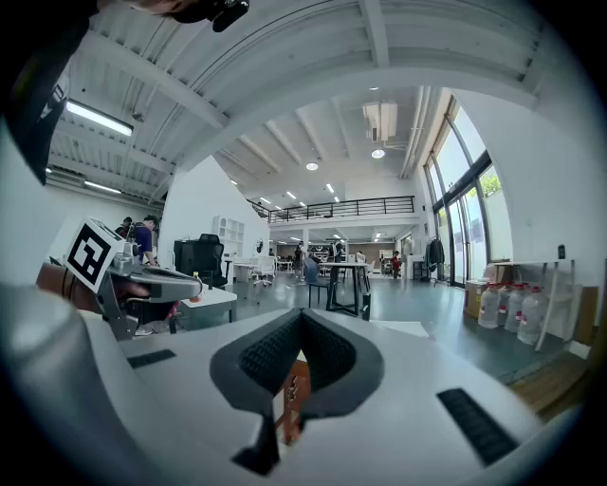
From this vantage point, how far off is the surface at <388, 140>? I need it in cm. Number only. 430
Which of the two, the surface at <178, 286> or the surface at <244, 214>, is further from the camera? surface at <244, 214>
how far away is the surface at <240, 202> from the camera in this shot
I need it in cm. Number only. 455
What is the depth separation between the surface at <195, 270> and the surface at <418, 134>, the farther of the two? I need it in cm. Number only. 109
